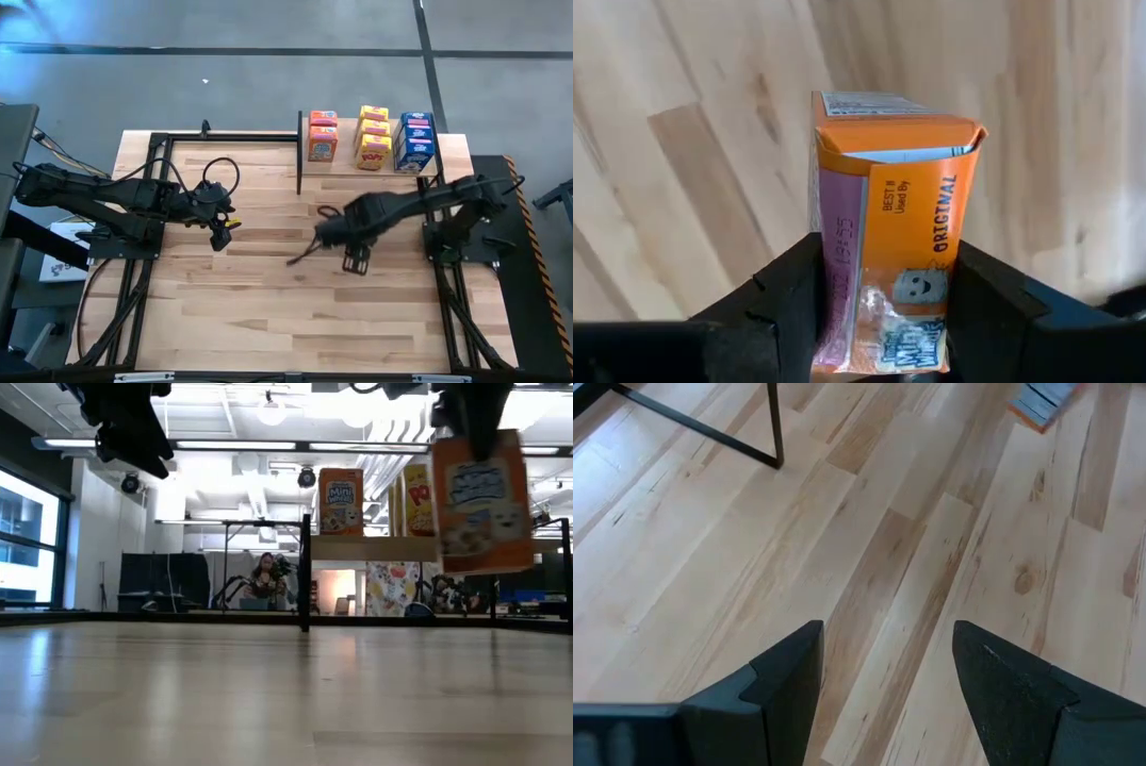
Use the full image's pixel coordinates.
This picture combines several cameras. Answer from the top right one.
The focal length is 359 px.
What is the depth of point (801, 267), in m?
0.080
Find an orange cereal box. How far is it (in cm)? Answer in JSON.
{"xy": [891, 216], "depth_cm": 7.9}
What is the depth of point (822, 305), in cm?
9.5
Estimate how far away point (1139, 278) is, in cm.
35.5
